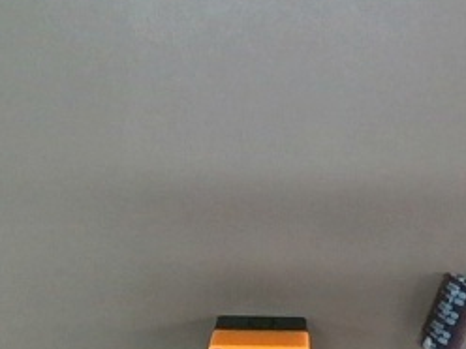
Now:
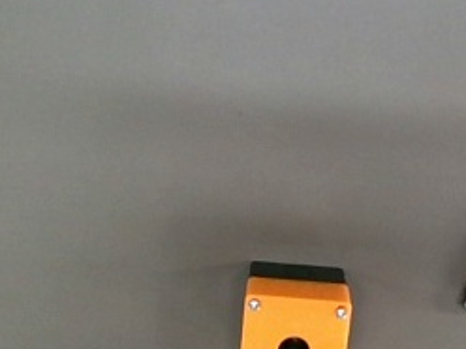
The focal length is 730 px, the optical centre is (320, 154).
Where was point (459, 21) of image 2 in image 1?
[394, 77]
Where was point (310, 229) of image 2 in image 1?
[271, 281]
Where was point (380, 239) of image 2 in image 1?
[338, 286]
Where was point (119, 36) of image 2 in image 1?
[81, 112]
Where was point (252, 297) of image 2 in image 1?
[215, 347]
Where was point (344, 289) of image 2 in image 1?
[304, 336]
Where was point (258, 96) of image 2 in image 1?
[213, 159]
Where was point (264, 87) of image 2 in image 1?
[217, 150]
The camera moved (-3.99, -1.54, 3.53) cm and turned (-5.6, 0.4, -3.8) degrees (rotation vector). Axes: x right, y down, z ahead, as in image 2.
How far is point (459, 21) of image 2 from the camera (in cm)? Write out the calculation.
Same point in image 1: (394, 77)
Lens distortion: small
With the camera's turn undone = (394, 77) rotated by (5.6, -0.4, 3.8) degrees = (397, 9)
Parallax in x = 397 - 459 = -62 px
Pixels from centre = 397 - 320 = 77 px
Depth = (focal length * move right - pixels from centre * move ahead) / parallax = (730 * (-3.99) - 77 * 3.53) / (-62) = (-2912.7 - 271.81) / (-62) = -3184.51 / (-62) = 51.4 cm
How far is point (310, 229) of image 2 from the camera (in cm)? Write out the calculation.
Same point in image 1: (271, 281)
Lens distortion: small
With the camera's turn undone = (271, 281) rotated by (5.6, -0.4, 3.8) degrees = (261, 205)
Parallax in x = 261 - 310 = -49 px
Pixels from centre = 261 - 320 = -59 px
Depth = (focal length * move right - pixels from centre * move ahead) / parallax = (730 * (-3.99) - (-59) * 3.53) / (-49) = (-2912.7 - (-208.27)) / (-49) = -2704.43 / (-49) = 55.2 cm
